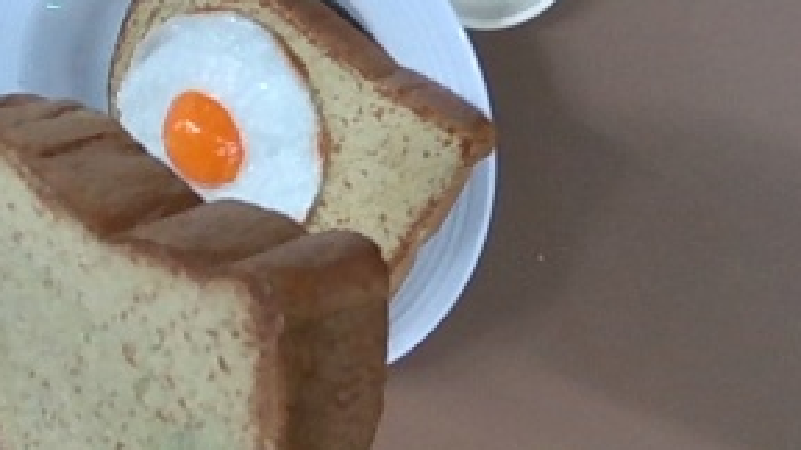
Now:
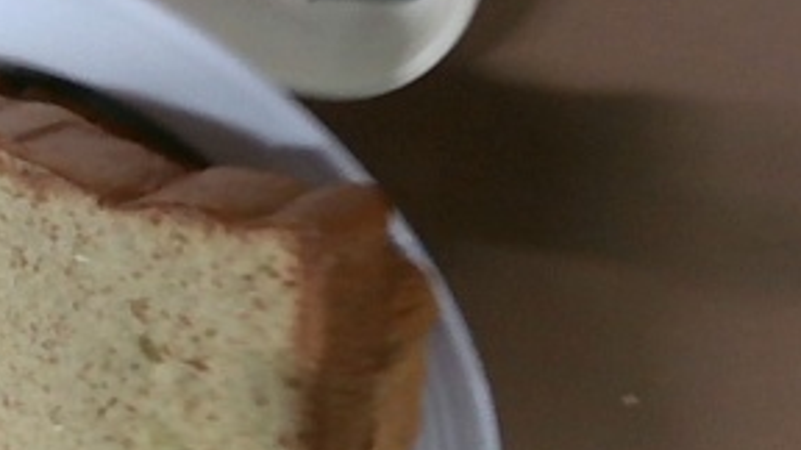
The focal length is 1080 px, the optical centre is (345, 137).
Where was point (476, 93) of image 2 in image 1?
[525, 49]
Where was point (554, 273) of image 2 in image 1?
[525, 168]
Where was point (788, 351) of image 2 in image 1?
[640, 243]
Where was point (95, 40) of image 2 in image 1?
out of view
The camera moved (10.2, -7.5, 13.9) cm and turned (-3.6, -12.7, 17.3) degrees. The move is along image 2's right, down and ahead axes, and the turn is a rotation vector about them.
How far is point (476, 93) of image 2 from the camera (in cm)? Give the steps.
Match in image 1: (525, 49)
Lens distortion: small
Corrected for the turn = (525, 49) rotated by (3.6, 12.7, -17.3) degrees = (735, -117)
Parallax in x = 735 - 476 = 259 px
Pixels from centre = 735 - 345 = 390 px
Depth = (focal length * move right - pixels from centre * move ahead) / parallax = (1080 * 10.2 - 390 * 13.9) / 259 = (11016 - 5421) / 259 = 5595 / 259 = 21.6 cm
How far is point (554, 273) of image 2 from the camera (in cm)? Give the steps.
Match in image 1: (525, 168)
Lens distortion: small
Corrected for the turn = (525, 168) rotated by (3.6, 12.7, -17.3) degrees = (772, 4)
Parallax in y = 4 - 273 = -269 px
Pixels from centre = 4 - 137 = -133 px
Depth = (focal length * move down - pixels from centre * move ahead) / parallax = (1080 * (-7.5) - (-133) * 13.9) / (-269) = (-8100 - (-1848.7)) / (-269) = -6251.3 / (-269) = 23.2 cm
